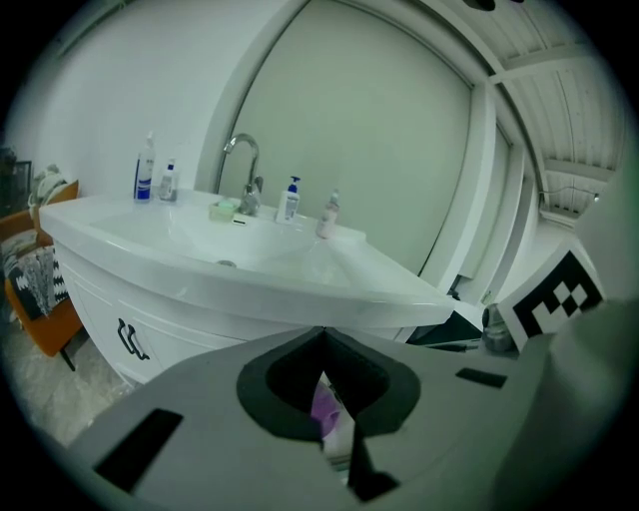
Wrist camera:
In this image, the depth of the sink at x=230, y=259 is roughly 44 centimeters.
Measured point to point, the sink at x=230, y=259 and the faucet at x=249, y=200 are 21 centimeters apart.
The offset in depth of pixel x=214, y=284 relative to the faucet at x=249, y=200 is -34 centimeters.
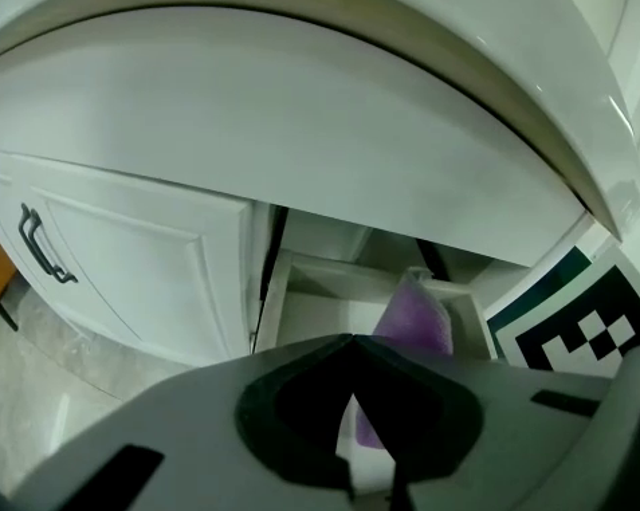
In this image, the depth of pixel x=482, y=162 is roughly 8 centimeters.
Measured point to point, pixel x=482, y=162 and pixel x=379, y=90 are 7 centimeters apart.
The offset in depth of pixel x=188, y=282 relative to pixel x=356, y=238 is -53 centimeters.
